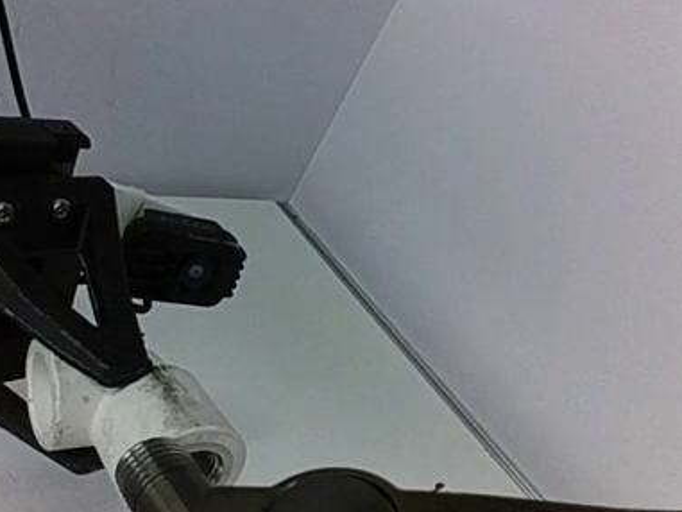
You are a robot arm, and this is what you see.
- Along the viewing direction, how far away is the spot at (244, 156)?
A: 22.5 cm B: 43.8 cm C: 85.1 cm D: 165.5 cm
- C
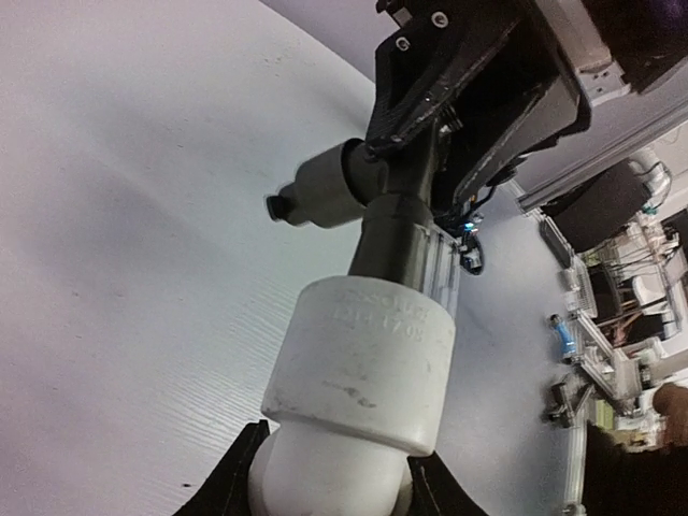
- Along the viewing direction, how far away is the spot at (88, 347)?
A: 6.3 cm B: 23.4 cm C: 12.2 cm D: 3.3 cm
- B
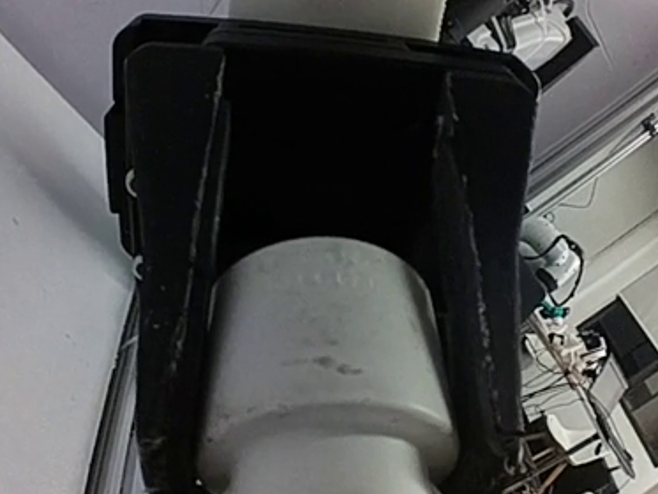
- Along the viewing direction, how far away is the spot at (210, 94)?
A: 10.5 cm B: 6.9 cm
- A
